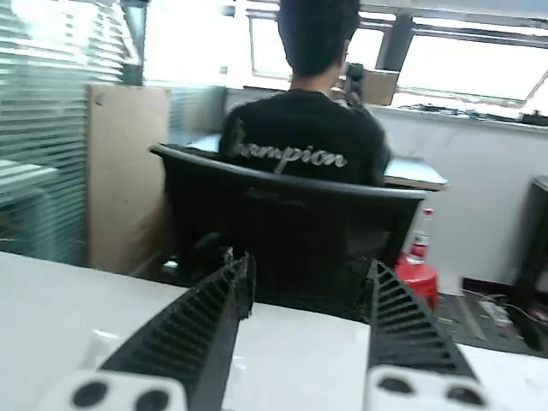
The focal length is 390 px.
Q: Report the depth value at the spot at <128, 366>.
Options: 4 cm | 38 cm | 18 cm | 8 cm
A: 8 cm
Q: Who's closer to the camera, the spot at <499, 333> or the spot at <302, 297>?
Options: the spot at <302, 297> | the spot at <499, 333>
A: the spot at <302, 297>
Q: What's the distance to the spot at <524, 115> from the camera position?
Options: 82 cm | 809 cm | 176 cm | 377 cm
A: 176 cm
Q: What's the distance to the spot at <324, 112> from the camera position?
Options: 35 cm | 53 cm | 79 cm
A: 79 cm
